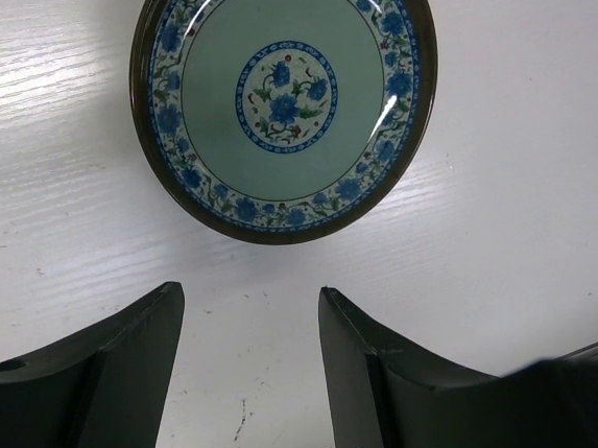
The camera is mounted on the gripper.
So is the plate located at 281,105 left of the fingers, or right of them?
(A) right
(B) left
A

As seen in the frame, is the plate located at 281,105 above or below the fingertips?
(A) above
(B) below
A

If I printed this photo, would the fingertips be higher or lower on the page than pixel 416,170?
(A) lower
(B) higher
A

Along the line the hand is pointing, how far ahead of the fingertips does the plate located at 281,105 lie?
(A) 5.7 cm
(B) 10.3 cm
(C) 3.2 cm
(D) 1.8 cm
B

